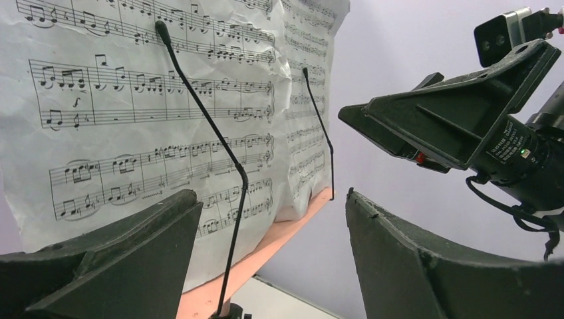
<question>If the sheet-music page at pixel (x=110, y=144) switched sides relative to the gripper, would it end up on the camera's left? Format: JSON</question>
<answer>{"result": "no"}</answer>
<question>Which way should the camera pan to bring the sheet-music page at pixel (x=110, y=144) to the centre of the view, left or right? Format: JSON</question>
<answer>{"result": "left"}</answer>
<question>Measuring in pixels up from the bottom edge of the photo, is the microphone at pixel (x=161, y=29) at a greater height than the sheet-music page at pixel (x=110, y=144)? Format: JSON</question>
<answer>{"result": "yes"}</answer>
